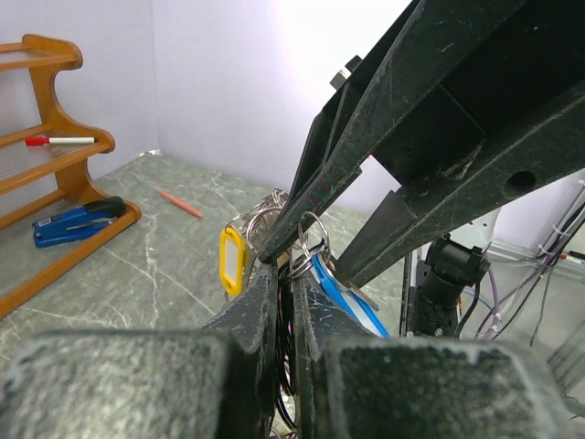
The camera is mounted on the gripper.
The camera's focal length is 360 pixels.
the blue tag at (x=352, y=297) depth (from camera):
0.126 meters
farthest of the spot at (x=239, y=316) and the yellow tag at (x=232, y=261):
The yellow tag at (x=232, y=261)
estimated depth of the spot at (x=167, y=301):
0.552 meters
proximity winner the spot at (x=278, y=16) vs the spot at (x=53, y=92):
The spot at (x=53, y=92)
